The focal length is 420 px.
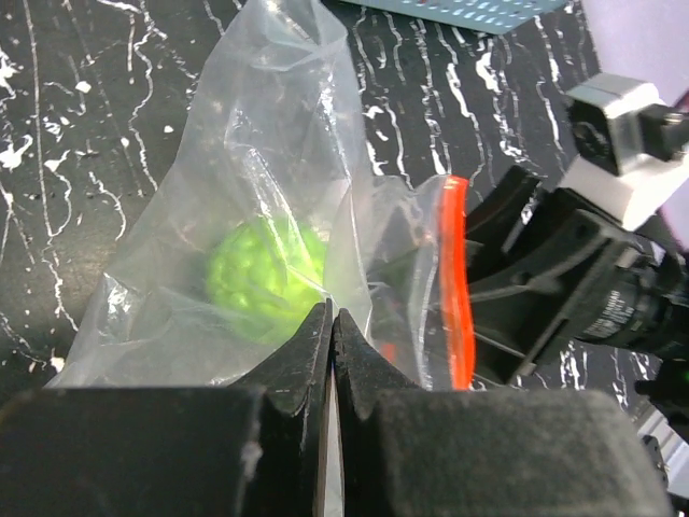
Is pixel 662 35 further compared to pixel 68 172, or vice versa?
pixel 662 35

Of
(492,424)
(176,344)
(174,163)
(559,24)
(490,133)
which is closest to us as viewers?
(492,424)

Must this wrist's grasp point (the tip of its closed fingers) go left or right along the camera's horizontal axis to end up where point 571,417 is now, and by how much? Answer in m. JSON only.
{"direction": "right", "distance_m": 0.020}

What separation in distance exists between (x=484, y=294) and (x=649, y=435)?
0.486 meters

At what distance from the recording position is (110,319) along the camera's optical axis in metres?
0.221

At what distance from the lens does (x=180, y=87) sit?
0.865 feet

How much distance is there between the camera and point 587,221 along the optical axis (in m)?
0.194

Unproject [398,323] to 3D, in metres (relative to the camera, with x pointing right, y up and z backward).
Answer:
(0.031, -0.031, -0.211)

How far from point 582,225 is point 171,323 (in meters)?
0.209

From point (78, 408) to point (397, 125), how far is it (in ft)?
1.154

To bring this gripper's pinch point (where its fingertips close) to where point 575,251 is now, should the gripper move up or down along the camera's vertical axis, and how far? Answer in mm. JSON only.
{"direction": "up", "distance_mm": 23}

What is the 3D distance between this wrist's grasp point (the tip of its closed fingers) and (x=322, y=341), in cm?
4.2

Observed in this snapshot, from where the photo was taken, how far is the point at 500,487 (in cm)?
2.9

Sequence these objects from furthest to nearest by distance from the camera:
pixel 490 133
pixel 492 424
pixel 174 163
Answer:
pixel 490 133 > pixel 174 163 > pixel 492 424

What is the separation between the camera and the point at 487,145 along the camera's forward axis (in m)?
0.411

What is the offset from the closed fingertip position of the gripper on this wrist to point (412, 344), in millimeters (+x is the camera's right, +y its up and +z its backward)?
(39, -22, -59)

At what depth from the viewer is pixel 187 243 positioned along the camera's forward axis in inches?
8.97

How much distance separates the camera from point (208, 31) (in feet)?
0.908

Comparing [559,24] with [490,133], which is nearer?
[490,133]

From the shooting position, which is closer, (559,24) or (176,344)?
(176,344)

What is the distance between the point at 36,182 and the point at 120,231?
0.047 meters

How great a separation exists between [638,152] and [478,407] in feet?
0.735

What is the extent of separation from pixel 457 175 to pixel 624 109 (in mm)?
195

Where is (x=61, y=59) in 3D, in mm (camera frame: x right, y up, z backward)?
(-153, 112, -231)

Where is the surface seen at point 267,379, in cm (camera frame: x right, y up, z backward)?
(-1.4, -2.3, -8.3)

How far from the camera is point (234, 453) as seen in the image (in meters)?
0.031

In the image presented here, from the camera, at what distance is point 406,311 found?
0.210m
